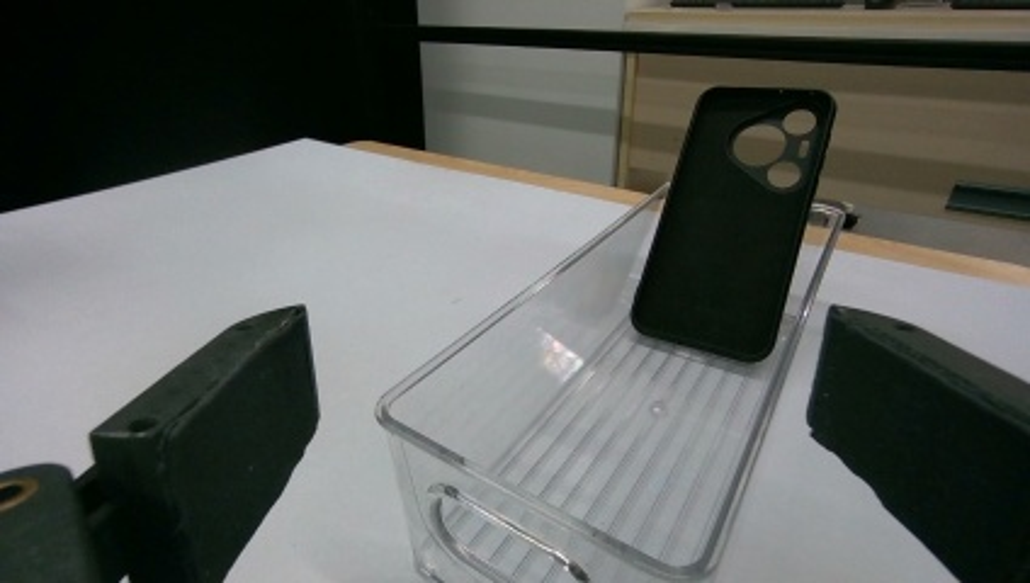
The z-distance from the camera to the tray at <576, 431> is 24.3 centimetres.
Looking through the camera, the black rubbery phone case at <712, 290> is about 29.6 centimetres away.
The width across the black rubbery phone case at <712, 290> works out to 7.6 centimetres.
